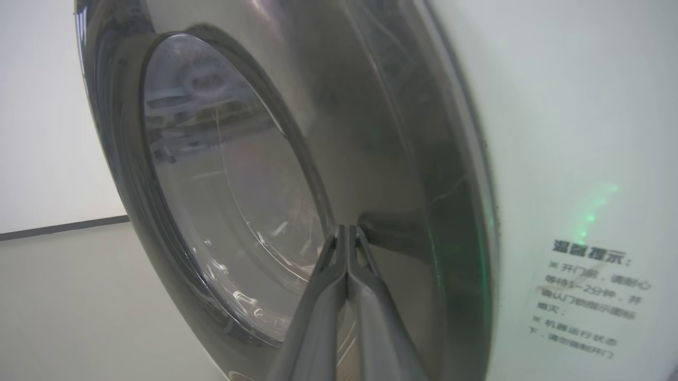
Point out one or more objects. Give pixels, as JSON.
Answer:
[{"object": "white wall", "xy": [53, 133]}]

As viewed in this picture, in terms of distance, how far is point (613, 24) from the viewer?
0.165 ft
